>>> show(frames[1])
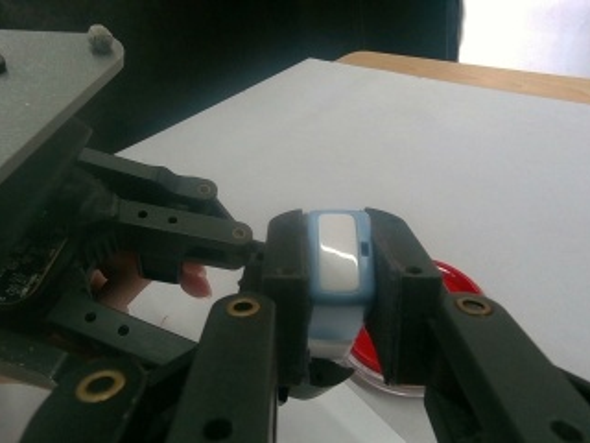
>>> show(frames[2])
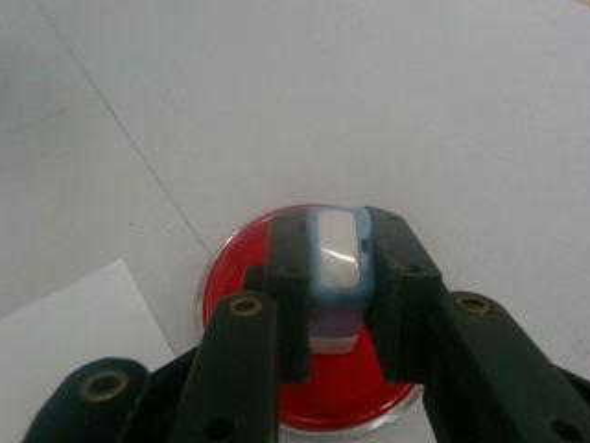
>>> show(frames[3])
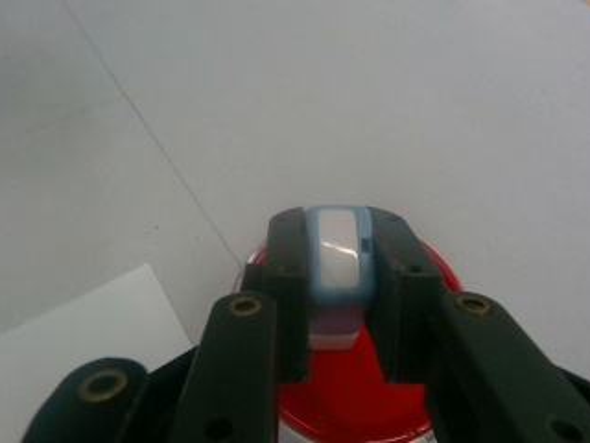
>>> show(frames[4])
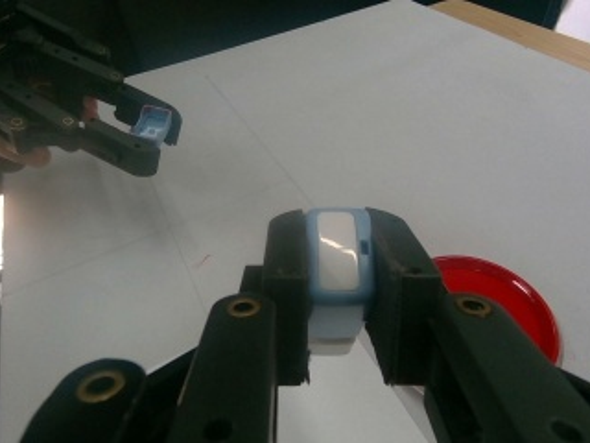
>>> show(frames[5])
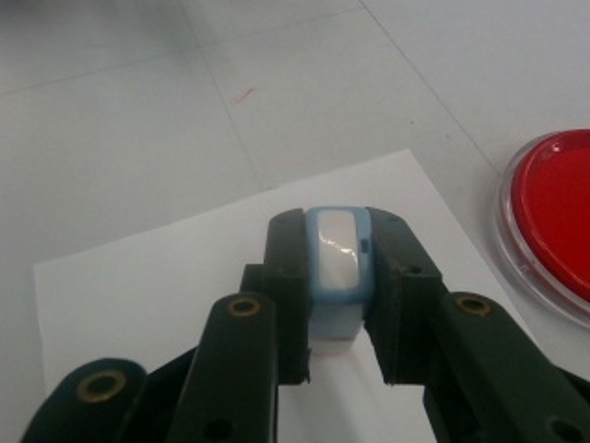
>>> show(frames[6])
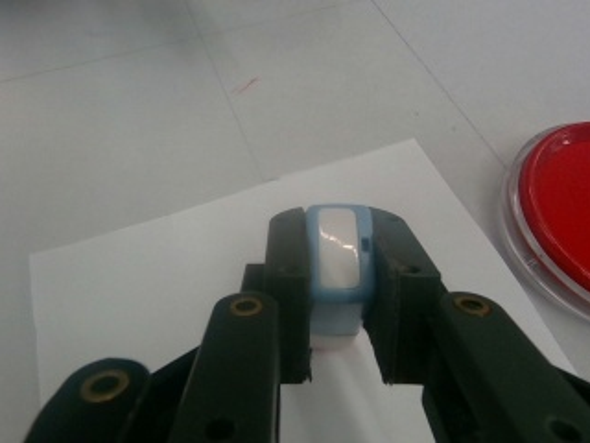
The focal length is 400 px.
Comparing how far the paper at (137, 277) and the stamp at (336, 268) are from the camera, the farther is the paper.
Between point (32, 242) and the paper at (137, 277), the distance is 4.1 cm.
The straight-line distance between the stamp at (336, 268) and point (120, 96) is 13.9 cm.
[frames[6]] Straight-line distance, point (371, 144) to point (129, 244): 9.9 cm.
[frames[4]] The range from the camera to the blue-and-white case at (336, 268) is 8.5 cm.
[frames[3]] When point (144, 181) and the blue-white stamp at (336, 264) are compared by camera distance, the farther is point (144, 181).
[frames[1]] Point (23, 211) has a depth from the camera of 10.7 cm.
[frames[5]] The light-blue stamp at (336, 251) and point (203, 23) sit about 17.9 cm from each other.
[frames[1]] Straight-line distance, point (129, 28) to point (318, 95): 74.6 cm.
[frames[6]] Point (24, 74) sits 17.8 cm from the camera.
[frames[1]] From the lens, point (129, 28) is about 99.1 cm away.
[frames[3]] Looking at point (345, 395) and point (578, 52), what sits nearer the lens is point (345, 395).
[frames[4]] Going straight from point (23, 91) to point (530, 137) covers 33.4 cm.
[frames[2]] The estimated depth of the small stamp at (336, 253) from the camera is 8.6 cm.
